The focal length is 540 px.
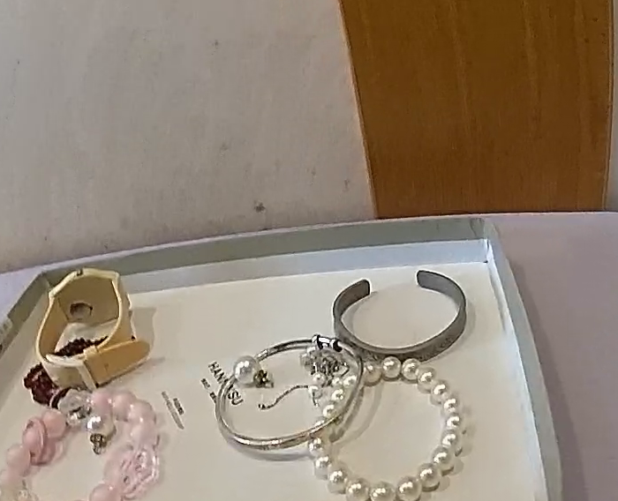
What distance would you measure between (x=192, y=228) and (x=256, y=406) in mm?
209

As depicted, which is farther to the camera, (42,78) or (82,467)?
(42,78)

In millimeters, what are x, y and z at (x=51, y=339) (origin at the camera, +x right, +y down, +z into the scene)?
(-153, 47, 295)

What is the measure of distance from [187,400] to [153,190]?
0.20m

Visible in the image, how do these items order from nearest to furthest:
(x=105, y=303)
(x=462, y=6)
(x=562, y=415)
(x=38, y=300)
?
(x=562, y=415) < (x=462, y=6) < (x=105, y=303) < (x=38, y=300)

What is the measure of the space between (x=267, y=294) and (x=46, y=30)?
0.822ft

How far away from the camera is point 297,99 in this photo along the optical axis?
1.153ft

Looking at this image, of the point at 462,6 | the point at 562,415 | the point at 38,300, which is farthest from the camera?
the point at 38,300

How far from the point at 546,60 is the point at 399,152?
113 mm

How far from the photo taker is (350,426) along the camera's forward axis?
220mm

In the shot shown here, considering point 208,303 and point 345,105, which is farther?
point 345,105

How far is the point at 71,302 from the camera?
0.31m

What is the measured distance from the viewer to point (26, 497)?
209mm

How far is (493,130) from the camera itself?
326mm

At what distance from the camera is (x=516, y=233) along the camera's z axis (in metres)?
0.33

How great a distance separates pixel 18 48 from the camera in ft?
1.14

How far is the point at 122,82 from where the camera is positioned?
35.7 cm

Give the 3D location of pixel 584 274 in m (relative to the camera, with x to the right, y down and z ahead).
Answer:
(0.155, 0.007, 0.280)

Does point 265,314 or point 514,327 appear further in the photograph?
point 265,314

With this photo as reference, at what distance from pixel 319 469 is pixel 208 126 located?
254mm

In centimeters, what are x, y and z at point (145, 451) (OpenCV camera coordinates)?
(-7.4, 8.7, 22.3)

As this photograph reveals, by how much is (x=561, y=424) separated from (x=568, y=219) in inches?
6.92

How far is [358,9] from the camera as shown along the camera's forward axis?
0.30 m
